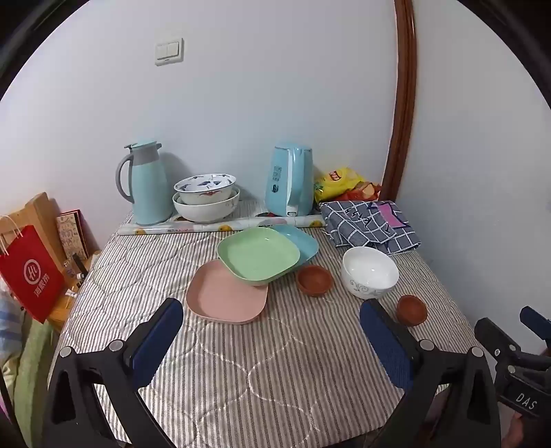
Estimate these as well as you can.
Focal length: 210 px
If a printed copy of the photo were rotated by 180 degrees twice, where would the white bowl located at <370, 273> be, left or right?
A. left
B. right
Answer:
B.
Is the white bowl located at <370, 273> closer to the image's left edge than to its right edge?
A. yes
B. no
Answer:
B.
